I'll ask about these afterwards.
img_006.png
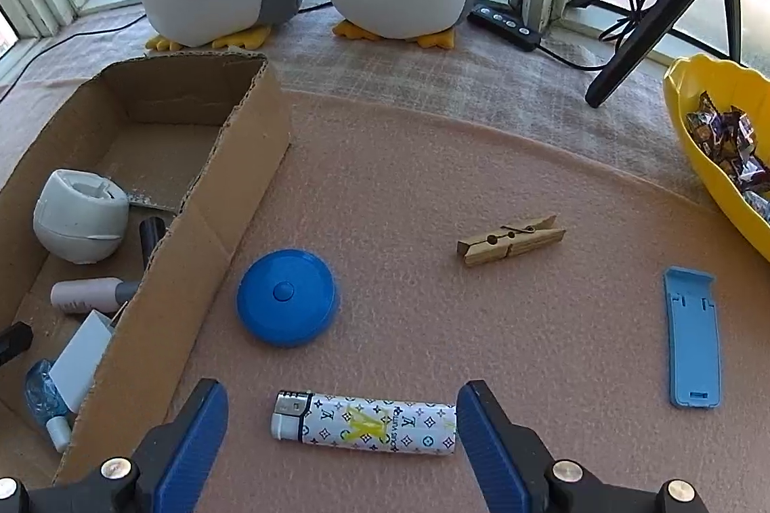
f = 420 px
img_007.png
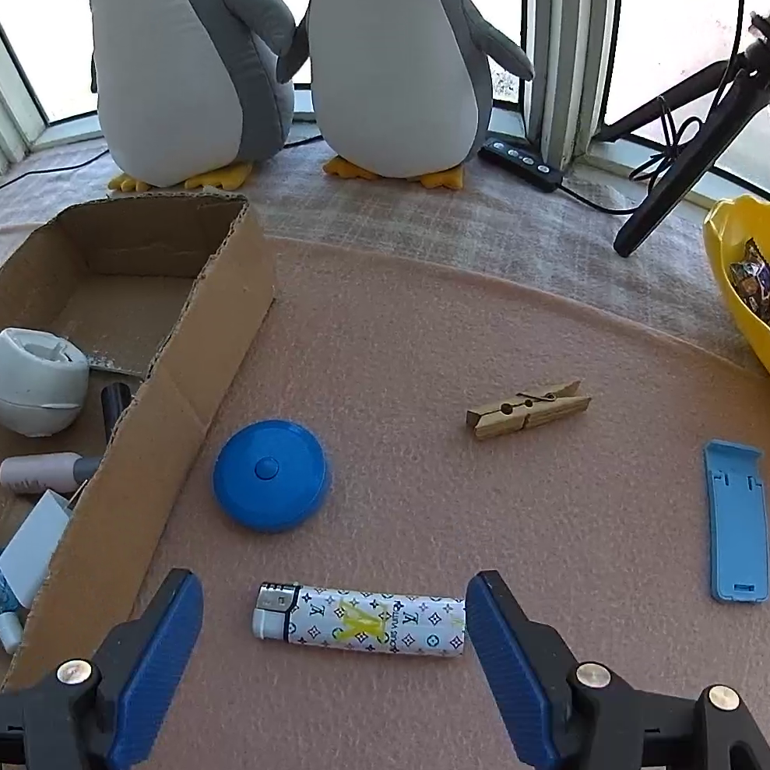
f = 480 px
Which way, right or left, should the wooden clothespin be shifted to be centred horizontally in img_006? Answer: left
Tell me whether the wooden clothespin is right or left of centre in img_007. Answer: right
